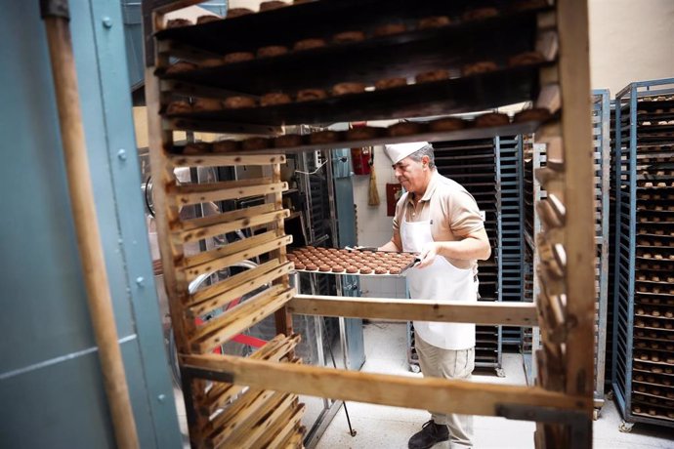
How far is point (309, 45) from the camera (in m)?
1.003
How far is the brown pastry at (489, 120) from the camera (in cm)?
93.6
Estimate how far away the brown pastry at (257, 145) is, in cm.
115.0
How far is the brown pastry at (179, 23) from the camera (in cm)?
112.1
